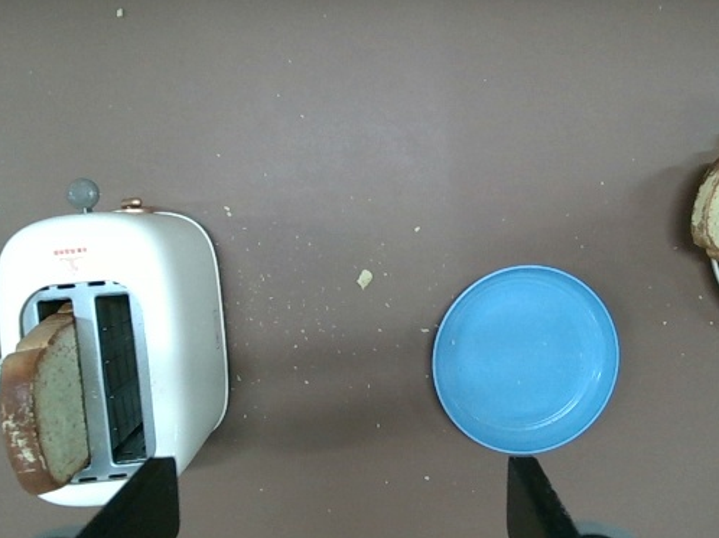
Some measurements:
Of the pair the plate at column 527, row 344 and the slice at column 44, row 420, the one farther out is the plate.
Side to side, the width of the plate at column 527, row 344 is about 0.20 m.
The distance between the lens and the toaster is 0.41 m.
